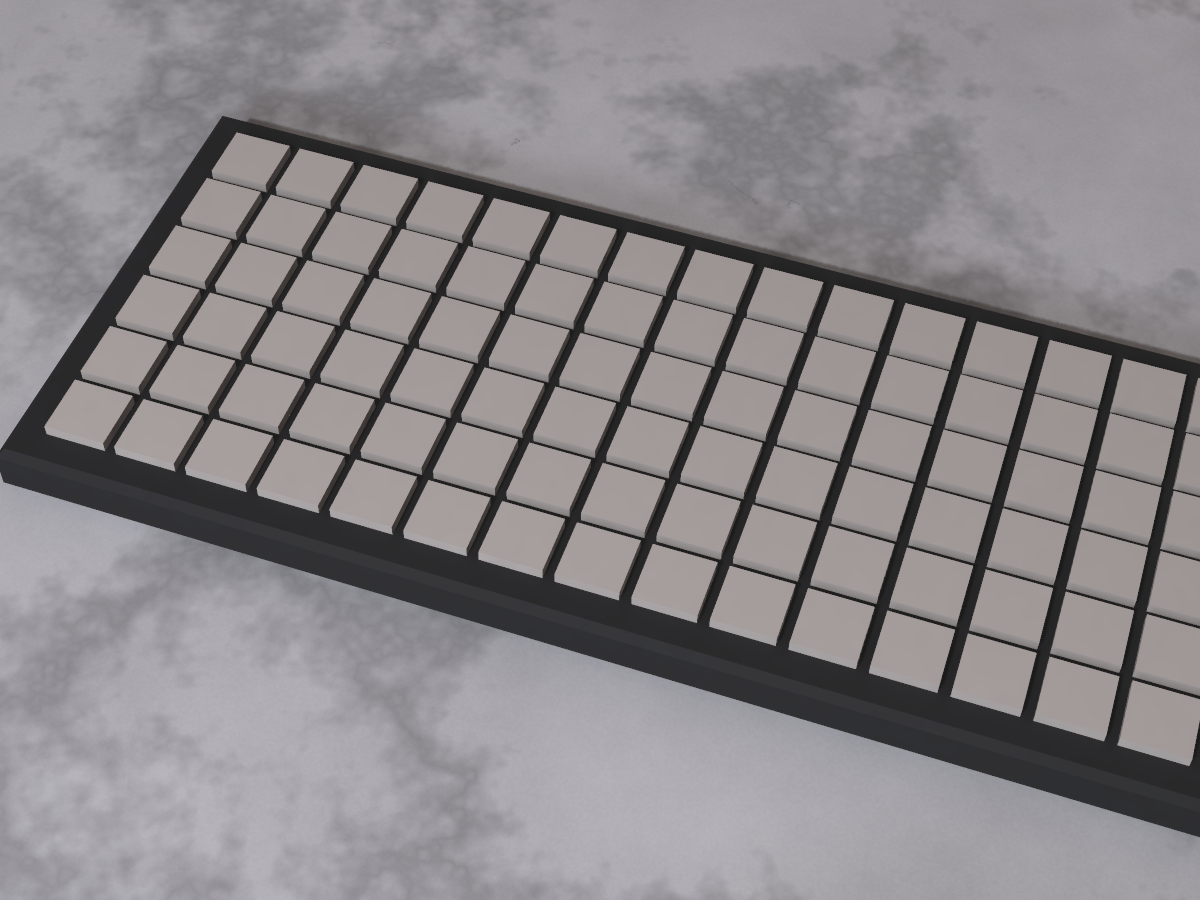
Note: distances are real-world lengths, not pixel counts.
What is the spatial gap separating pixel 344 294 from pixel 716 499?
0.12 meters

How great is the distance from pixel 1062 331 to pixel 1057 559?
0.248 ft

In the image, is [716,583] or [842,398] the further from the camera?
[842,398]

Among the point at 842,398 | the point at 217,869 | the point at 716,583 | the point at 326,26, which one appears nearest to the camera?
the point at 217,869

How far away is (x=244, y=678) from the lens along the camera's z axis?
0.49 meters

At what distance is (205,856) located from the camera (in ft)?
1.52

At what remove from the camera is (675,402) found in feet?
1.72

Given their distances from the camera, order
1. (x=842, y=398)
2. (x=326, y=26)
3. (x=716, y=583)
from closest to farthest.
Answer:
(x=716, y=583) → (x=842, y=398) → (x=326, y=26)

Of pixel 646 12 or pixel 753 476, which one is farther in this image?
pixel 646 12

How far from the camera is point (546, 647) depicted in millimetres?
499

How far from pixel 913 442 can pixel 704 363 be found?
0.06m

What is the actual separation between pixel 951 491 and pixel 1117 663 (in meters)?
0.06

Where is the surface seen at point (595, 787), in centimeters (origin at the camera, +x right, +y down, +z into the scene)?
(-0.1, 7.6, 47.6)

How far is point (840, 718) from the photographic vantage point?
0.48 meters

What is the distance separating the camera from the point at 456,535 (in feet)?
1.63

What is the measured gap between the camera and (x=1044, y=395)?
53.1cm

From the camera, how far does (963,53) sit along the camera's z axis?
632 mm

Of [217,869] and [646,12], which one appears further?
[646,12]

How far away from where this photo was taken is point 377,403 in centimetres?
52.7

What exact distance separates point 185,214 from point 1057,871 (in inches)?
11.05

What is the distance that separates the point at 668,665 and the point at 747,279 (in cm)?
11.6

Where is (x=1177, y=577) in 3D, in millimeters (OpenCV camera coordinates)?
(135, 30, 493)

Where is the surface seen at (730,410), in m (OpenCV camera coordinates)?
(0.032, -0.010, 0.523)
